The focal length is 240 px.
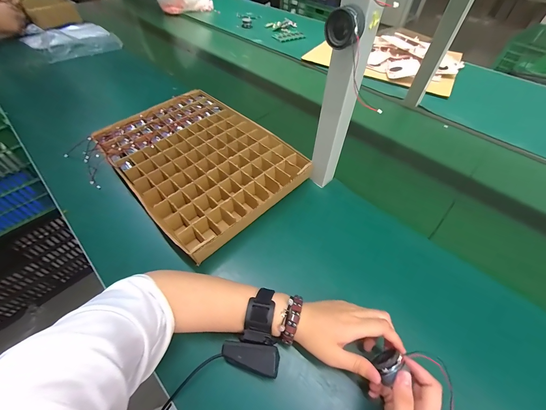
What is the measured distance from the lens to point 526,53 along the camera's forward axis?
177.3 centimetres

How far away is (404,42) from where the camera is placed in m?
0.814

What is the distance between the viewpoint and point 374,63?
79.0cm

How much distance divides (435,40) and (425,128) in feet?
0.713

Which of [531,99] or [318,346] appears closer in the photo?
[318,346]

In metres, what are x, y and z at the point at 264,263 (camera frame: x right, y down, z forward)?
(-0.016, 0.116, 0.469)

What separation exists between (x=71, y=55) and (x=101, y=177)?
0.740m

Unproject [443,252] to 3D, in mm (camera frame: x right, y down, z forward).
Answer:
(304, 85, 424)

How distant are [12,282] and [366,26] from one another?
55.03 inches

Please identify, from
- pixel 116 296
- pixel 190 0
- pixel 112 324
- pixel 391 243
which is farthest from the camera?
pixel 190 0

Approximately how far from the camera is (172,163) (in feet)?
1.571

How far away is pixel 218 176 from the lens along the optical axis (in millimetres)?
478

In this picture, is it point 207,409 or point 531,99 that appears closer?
point 207,409

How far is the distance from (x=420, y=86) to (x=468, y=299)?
21.26 inches

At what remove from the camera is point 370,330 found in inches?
10.78

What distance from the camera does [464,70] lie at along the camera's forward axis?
2.615 ft

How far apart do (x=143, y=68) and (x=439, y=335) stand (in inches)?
65.96

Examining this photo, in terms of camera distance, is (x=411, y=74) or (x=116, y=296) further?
(x=411, y=74)

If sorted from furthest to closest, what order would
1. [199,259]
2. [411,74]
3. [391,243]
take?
[411,74] > [391,243] > [199,259]

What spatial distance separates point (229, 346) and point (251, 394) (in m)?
0.065

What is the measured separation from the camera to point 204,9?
3.721ft

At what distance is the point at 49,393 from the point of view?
6.29 inches

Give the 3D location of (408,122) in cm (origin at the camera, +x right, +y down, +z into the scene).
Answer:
(40.6, -24.6, 71.2)
